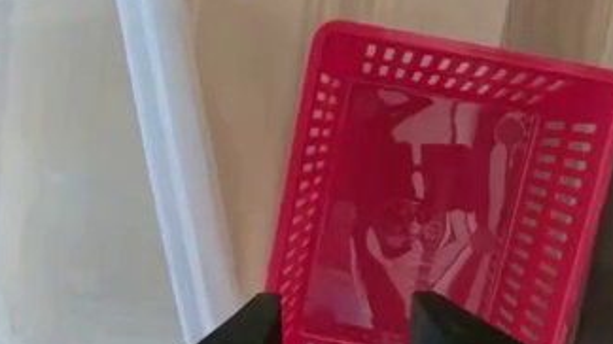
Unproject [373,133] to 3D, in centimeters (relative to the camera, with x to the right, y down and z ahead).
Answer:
(3.0, -1.7, 27.9)

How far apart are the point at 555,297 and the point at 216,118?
163 mm

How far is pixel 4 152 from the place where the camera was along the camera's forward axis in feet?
0.962

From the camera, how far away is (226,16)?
0.280m

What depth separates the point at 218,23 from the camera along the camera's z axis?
0.281m

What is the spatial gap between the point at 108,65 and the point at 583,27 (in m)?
0.212

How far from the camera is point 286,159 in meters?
0.284

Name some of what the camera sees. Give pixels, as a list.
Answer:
- red mesh basket [445, 231]

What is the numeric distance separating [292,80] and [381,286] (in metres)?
0.104

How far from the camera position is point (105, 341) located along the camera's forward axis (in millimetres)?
299

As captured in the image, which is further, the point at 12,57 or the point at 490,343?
the point at 12,57

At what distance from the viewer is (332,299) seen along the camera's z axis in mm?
288

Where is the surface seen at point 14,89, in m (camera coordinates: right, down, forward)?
(-0.138, -0.039, 0.290)

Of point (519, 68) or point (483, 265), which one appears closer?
point (519, 68)

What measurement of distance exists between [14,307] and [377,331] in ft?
0.594

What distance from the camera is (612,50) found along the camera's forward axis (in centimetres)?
26.9

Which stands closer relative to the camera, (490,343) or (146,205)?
(490,343)

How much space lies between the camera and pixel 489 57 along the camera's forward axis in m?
0.220
